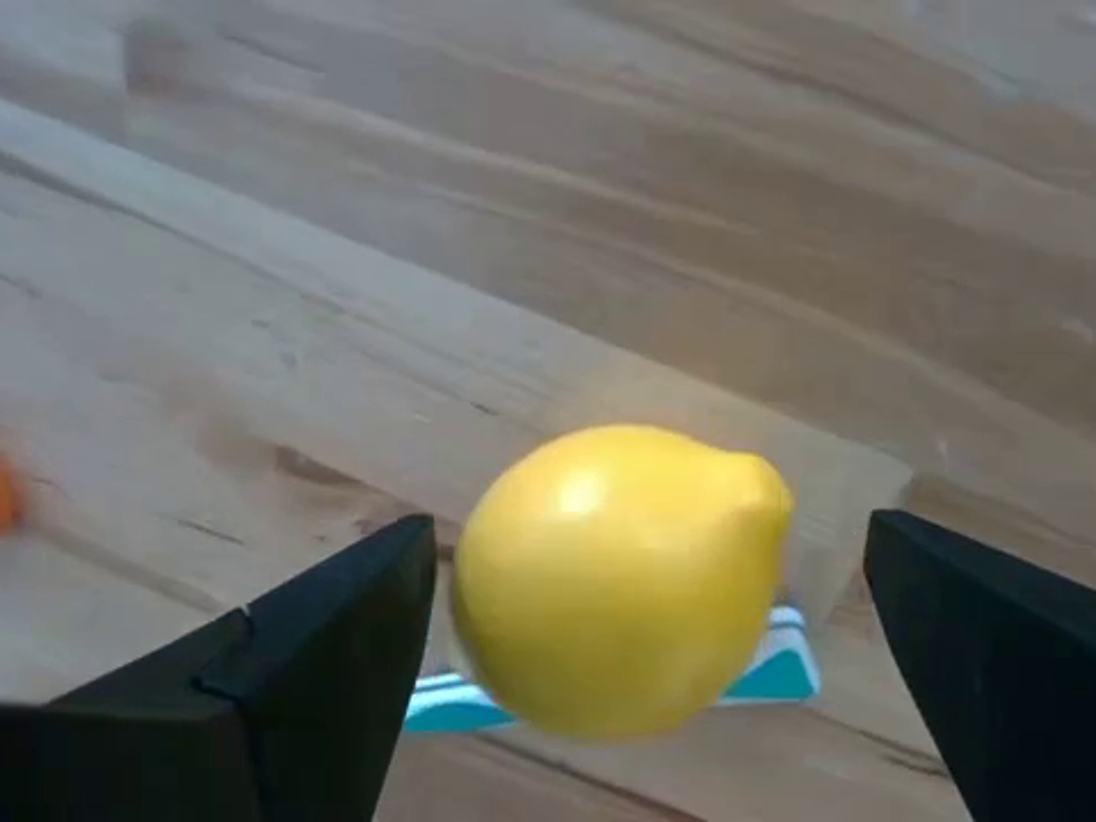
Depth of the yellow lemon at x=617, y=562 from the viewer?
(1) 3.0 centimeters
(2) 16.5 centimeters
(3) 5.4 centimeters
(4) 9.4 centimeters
4
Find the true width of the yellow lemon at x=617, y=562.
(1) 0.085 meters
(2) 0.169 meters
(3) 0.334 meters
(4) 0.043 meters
4
